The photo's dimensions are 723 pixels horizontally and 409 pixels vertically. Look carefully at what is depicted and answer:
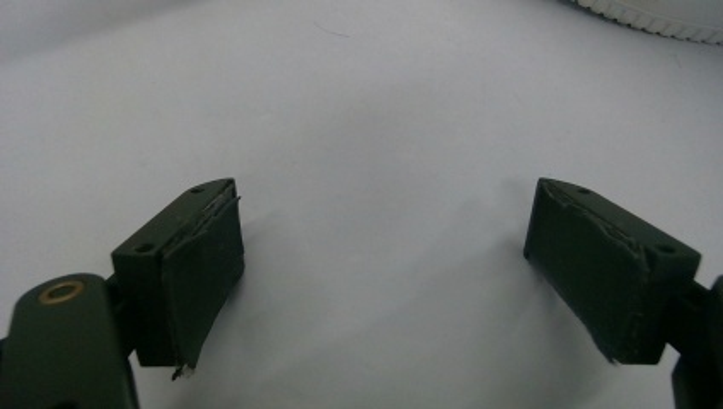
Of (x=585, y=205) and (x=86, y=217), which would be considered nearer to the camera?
(x=585, y=205)

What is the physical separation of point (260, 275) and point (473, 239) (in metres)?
0.061

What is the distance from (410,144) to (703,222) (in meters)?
0.090

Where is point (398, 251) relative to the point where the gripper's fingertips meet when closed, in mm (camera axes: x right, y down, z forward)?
(1, 6, -8)

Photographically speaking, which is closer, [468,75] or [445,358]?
[445,358]

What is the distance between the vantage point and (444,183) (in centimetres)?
11.5

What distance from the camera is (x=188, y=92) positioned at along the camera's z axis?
13.1 centimetres

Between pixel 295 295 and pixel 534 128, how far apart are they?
9.5 cm

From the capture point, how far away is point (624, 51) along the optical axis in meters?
0.140

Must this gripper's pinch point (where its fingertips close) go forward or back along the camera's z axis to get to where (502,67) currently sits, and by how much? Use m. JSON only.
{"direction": "forward", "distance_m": 0.023}

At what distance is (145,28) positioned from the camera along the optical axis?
14.6cm

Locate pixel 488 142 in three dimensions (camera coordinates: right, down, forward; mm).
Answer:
(42, -21, 122)

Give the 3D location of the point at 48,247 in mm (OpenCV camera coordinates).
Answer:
(-91, 12, 106)

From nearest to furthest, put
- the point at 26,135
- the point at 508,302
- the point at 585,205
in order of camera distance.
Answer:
the point at 585,205 → the point at 508,302 → the point at 26,135

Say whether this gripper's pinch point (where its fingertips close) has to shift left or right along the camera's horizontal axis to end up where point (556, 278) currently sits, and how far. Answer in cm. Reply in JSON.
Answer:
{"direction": "right", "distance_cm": 3.5}

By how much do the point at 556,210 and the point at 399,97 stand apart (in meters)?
0.069

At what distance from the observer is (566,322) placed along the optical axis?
0.318 feet

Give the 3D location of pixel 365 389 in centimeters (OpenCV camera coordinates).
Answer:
(0.1, 4.5, 9.0)

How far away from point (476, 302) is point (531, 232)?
23mm

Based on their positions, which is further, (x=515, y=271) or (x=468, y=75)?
(x=468, y=75)

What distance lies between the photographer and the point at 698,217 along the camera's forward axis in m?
0.110

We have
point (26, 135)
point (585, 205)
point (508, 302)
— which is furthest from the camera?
point (26, 135)

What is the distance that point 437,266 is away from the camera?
0.341 feet

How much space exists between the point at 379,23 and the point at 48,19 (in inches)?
5.22

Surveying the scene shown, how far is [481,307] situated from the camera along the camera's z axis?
0.099 meters

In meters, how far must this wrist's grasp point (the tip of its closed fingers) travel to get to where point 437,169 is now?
0.024

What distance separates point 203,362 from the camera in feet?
0.304
